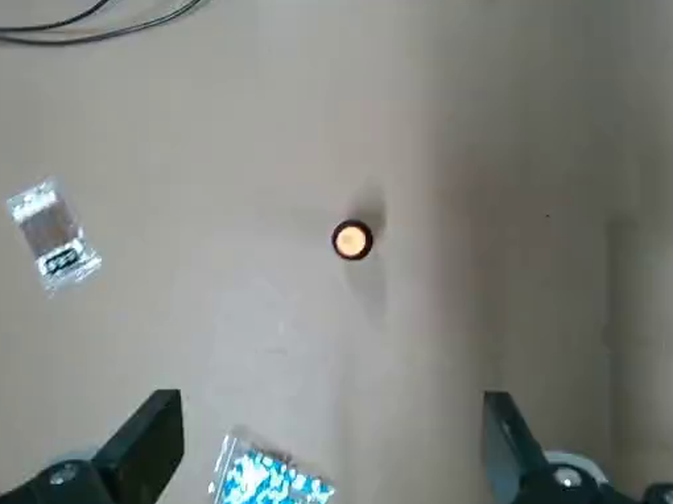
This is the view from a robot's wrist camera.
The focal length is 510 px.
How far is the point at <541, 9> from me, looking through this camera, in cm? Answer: Close to 59.1 centimetres.
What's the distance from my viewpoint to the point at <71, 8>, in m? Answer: Maybe 0.630 metres.
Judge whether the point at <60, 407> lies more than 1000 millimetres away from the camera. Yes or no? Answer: No.
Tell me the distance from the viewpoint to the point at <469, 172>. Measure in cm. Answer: Roughly 60.6 centimetres.
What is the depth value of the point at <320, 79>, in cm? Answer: Roughly 61.3 centimetres from the viewpoint.
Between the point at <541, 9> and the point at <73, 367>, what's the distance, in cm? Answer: It's about 72.0 centimetres.
